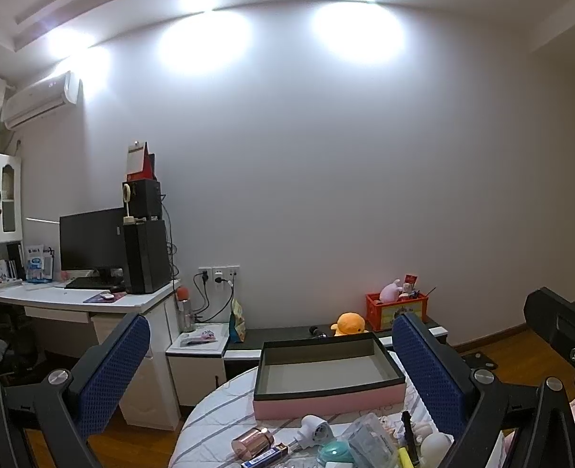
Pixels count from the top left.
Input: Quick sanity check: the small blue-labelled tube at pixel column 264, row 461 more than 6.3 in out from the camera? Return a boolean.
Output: True
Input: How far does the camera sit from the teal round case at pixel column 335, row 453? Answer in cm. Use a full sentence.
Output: The camera is separated from the teal round case at pixel column 335, row 453 by 32.7 cm.
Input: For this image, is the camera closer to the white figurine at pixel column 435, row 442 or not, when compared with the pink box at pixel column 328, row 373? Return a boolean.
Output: True
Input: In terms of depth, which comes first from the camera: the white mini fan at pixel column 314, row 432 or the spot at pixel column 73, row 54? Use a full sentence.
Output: Between the white mini fan at pixel column 314, row 432 and the spot at pixel column 73, row 54, the one more in the foreground is the white mini fan at pixel column 314, row 432.
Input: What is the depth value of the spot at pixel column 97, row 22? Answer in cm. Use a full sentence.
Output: The z-distance from the camera to the spot at pixel column 97, row 22 is 133.1 cm.
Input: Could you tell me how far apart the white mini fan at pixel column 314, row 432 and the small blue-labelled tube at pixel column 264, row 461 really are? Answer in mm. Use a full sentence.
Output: From the white mini fan at pixel column 314, row 432 to the small blue-labelled tube at pixel column 264, row 461 it is 89 mm.
